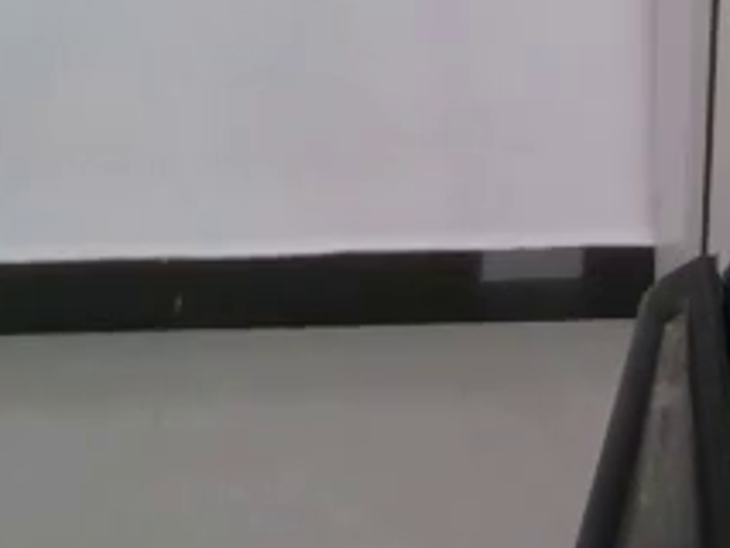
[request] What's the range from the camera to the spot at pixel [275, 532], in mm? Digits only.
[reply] 851
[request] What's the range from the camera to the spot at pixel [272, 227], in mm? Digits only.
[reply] 960
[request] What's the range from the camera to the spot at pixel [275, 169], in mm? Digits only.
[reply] 928
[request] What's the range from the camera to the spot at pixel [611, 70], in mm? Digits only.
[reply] 835
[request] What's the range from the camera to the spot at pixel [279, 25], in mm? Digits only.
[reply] 857
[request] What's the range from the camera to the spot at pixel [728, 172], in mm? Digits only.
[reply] 560
